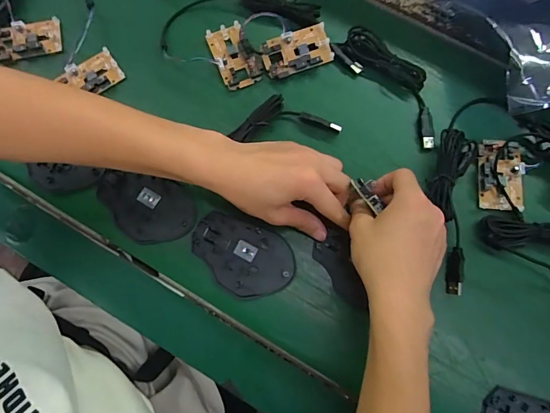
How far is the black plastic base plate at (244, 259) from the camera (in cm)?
38.4
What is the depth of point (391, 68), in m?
0.406
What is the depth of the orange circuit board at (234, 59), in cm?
42.5
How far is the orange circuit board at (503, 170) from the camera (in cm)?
39.4
